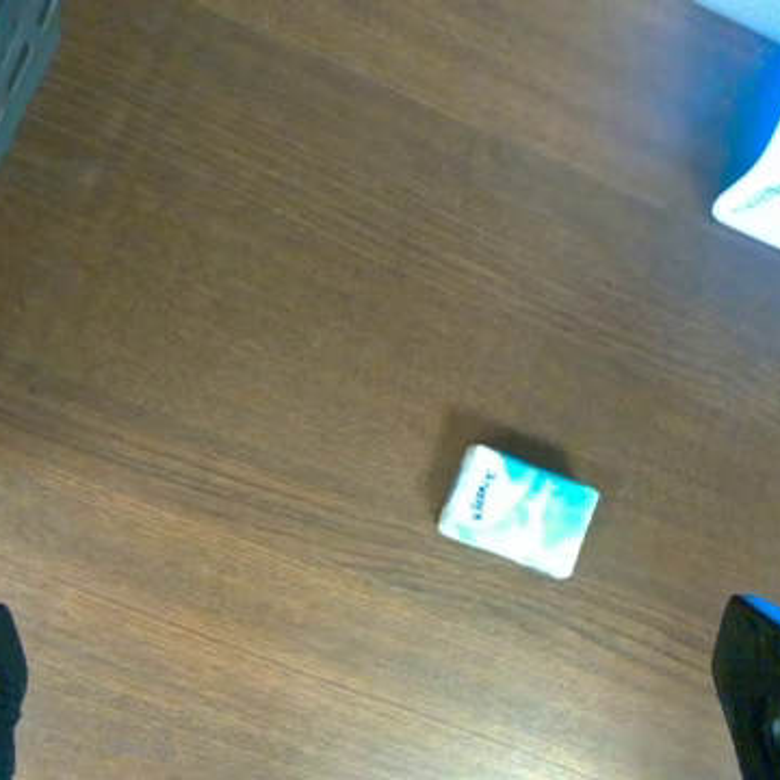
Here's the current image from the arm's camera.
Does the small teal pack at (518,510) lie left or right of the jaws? Right.
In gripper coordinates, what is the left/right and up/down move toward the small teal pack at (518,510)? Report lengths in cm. Right by 7.9 cm, then down by 15.5 cm.
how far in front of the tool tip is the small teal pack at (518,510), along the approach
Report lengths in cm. Roughly 24.5 cm.
